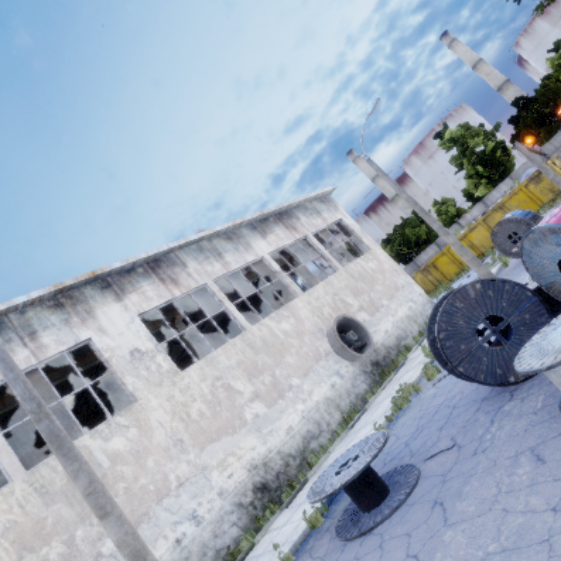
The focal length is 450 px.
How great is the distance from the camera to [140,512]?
1175 centimetres

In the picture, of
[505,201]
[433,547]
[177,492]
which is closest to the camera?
[433,547]

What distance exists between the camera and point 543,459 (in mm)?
6233

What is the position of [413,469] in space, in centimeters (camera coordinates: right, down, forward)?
(251, 367, 891)

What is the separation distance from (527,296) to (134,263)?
42.1 ft

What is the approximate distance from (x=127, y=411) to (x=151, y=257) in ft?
21.5

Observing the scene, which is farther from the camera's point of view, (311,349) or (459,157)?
(459,157)

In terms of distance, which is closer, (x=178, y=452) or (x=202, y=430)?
(x=178, y=452)

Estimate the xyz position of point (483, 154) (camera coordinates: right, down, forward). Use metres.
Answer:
(17.94, -11.16, 43.65)

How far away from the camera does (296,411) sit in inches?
666

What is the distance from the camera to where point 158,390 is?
14.3 metres

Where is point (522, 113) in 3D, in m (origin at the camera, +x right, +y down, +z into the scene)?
(21.53, -14.97, 44.64)

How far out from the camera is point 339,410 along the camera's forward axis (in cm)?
1819

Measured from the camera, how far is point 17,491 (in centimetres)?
1044

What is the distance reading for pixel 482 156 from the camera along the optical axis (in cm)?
4330

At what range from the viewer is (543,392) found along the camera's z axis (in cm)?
810

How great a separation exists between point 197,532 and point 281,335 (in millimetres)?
8625

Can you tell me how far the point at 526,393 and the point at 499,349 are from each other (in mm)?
918

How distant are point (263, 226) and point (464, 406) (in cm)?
1493

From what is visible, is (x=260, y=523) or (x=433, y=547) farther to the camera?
(x=260, y=523)

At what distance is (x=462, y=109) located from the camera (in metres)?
74.6

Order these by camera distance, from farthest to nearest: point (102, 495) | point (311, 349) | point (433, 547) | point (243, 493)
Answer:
point (311, 349) > point (243, 493) > point (102, 495) > point (433, 547)

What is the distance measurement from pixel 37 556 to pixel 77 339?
6159 mm
